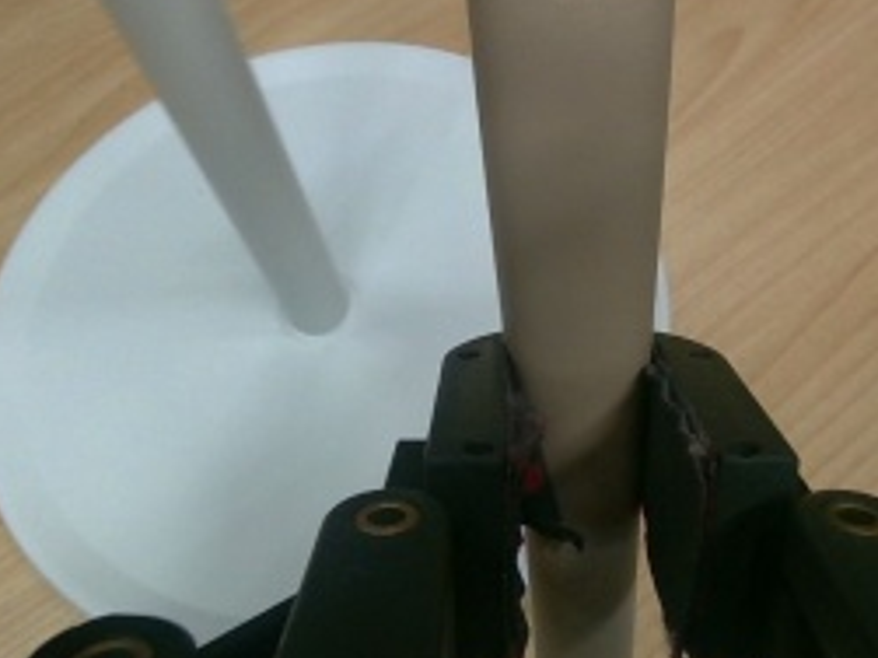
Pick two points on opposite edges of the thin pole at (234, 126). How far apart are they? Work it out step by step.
Physical span ≈ 1.9 cm
Edges: (190, 152), (268, 107)
Span in pixels = sqrt((268 - 190)^2 + (152 - 107)^2) = 90 px
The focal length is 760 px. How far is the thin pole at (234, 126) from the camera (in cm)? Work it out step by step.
Depth = focal length * physical span / span in pixels = 760 * 1.9 / 90 = 16.0 cm
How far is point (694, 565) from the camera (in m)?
0.08
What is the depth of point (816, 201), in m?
0.25
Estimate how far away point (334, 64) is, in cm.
26.8
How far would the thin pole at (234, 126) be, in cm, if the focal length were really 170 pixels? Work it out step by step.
Depth = focal length * physical span / span in pixels = 170 * 1.9 / 90 = 3.6 cm
